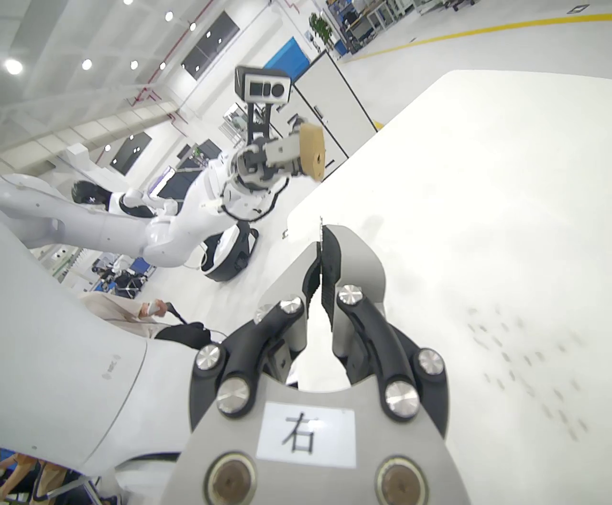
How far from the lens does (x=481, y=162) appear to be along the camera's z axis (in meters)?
0.331

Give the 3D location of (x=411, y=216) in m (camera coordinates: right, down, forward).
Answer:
(0.153, -0.043, 0.366)

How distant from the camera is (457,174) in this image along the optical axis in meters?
0.350

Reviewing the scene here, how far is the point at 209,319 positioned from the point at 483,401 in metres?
2.312

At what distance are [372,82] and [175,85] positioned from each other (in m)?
4.873

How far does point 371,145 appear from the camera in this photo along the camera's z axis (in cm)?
60.9

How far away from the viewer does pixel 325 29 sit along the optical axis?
4656 millimetres

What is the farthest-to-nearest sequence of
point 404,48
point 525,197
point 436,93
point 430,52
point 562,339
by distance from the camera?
point 404,48 > point 430,52 > point 436,93 > point 525,197 > point 562,339

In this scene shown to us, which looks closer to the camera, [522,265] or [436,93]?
[522,265]

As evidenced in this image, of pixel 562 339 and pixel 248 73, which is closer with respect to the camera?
pixel 562 339

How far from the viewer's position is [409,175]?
430 mm

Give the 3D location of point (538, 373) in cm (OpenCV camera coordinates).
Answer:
(17.6, 10.3, 17.3)

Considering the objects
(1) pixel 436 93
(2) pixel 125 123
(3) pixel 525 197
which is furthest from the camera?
(2) pixel 125 123

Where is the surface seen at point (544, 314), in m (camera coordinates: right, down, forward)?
(0.196, 0.061, 0.191)

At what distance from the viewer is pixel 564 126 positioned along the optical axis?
269 mm

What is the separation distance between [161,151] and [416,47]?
5.560 m

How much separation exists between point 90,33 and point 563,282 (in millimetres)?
5535

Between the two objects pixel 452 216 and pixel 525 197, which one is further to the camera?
pixel 452 216

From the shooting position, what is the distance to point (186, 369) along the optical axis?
406mm

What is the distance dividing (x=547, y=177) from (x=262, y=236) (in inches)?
90.10

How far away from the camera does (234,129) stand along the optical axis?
5.429m

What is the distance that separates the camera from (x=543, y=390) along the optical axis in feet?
0.541

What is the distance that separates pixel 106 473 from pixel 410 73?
3579 millimetres
